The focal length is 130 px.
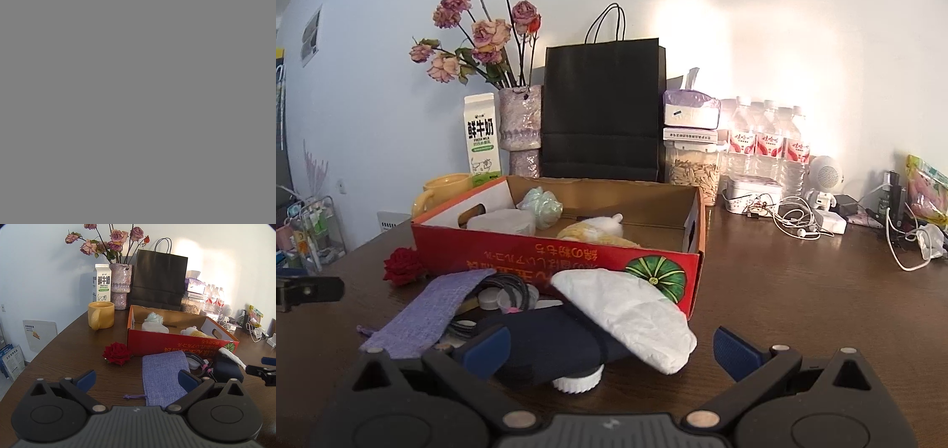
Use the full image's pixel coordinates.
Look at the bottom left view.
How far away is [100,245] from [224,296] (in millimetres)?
781

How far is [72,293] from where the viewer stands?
72.9cm

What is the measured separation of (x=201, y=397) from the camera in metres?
0.069

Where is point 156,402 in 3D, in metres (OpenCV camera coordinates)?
(0.032, 0.104, 0.192)

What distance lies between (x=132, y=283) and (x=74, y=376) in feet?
1.740

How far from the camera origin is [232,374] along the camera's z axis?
196 millimetres

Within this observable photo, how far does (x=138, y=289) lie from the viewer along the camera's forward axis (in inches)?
24.03

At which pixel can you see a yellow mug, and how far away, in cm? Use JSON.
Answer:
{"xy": [101, 315], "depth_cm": 40.5}

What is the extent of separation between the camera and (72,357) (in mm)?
283

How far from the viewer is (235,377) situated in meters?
0.190

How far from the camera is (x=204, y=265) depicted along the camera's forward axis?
2.005ft

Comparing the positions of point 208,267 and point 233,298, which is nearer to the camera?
point 208,267

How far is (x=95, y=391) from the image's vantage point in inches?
8.29

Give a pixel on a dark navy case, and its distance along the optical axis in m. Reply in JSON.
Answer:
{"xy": [226, 372], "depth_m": 0.205}

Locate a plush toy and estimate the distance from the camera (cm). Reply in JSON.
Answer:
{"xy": [195, 331], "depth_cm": 34.9}

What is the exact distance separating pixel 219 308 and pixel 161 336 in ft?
2.109

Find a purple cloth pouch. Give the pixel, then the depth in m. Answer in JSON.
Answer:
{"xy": [164, 375], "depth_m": 0.239}

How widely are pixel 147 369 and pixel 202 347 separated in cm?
15.5

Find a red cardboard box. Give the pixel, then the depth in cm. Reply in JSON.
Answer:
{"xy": [172, 343], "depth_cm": 29.4}

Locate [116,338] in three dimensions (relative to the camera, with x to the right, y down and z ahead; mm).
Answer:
(-62, -1, 387)

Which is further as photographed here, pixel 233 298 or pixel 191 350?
pixel 233 298

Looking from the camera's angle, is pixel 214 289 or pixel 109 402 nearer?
pixel 109 402
